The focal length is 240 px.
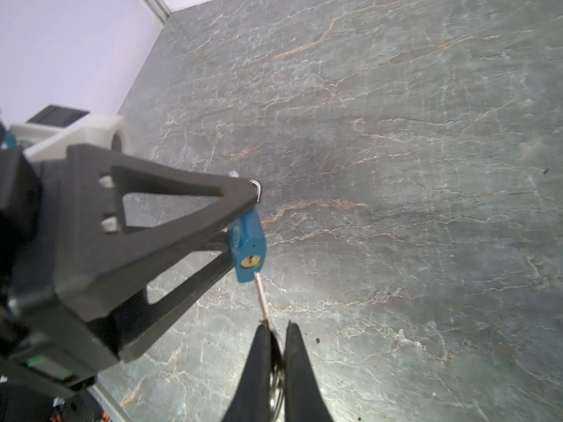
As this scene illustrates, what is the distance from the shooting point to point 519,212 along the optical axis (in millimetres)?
203

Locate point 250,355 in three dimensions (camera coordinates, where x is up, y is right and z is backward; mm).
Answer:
(-44, -10, -78)

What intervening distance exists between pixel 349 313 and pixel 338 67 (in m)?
0.295

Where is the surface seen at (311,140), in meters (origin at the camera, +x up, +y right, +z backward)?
(0.086, 0.039, -0.306)

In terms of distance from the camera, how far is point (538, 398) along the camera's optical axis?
0.169 meters

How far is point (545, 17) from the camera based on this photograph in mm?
241

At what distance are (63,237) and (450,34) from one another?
0.391m

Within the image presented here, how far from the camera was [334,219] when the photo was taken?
0.858 feet

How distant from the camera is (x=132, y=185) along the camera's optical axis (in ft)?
0.351

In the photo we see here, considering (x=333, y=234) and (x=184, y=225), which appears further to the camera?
(x=333, y=234)

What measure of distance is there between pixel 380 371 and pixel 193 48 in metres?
0.614

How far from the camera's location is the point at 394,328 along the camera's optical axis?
0.694ft

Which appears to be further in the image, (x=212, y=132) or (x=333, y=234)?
(x=212, y=132)

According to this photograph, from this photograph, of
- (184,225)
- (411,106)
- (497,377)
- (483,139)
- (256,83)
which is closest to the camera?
(184,225)

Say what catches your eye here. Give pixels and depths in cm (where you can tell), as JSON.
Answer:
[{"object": "thin key", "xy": [262, 296]}, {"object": "padlock", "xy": [247, 248], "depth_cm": 11.4}]

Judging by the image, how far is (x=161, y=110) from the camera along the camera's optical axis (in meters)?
0.475

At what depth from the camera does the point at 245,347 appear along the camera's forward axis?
256 millimetres

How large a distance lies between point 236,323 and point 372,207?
0.191m
